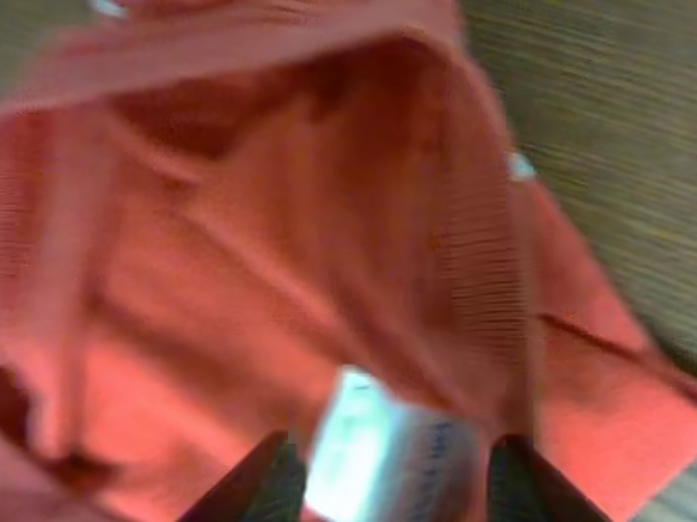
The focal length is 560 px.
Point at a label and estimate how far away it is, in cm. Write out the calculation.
Pixel: (362, 447)
Endpoints: (316, 435), (464, 509)
Size in the image = sqrt((464 - 316)^2 + (509 - 435)^2) = 165 px
Physical size: about 3.6 cm
Depth = focal length * physical size / size in the image = 560 * 3.6 / 165 = 12.2 cm
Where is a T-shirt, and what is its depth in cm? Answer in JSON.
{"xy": [229, 260], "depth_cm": 13.0}
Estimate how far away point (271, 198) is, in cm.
11.7
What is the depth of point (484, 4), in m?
0.155
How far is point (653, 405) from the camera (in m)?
0.130
